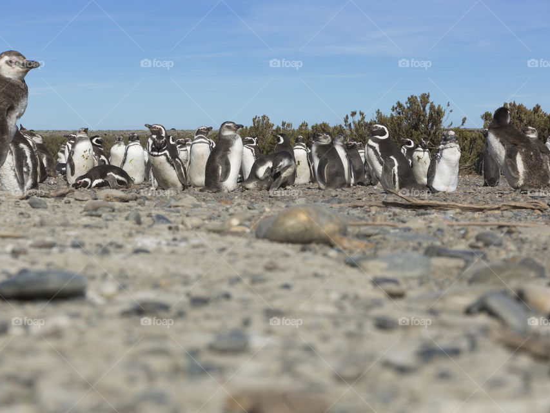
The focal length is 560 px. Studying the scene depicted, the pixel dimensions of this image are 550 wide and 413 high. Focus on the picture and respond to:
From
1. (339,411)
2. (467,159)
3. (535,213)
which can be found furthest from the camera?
(467,159)

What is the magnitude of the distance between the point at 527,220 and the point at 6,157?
707cm

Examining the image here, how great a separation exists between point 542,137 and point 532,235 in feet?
61.3

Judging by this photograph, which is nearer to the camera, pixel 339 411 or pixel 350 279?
pixel 339 411

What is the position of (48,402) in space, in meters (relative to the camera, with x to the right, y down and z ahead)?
(-0.60, 0.52, 1.48)

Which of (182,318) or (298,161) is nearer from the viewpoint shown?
(182,318)

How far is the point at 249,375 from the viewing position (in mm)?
1665

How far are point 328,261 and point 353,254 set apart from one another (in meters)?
0.27

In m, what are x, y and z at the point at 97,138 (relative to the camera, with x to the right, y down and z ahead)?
(-5.18, -1.98, 16.41)

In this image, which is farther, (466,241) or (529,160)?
(529,160)

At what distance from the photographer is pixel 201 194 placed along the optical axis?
1078 centimetres

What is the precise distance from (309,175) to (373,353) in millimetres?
13321

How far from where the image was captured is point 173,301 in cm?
236

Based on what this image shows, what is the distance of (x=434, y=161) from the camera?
1224cm

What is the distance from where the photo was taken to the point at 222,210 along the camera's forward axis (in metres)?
5.78

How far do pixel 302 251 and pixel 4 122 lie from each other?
562 centimetres

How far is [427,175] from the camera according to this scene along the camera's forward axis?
40.8 feet

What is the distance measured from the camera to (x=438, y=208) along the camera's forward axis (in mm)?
6353

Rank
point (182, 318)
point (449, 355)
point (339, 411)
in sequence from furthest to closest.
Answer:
1. point (182, 318)
2. point (449, 355)
3. point (339, 411)

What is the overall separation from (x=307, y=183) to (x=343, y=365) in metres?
13.5

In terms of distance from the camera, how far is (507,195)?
390 inches

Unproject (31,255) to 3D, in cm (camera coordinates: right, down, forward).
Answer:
(-136, 28, 315)

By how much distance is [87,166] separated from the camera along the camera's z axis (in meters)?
14.0
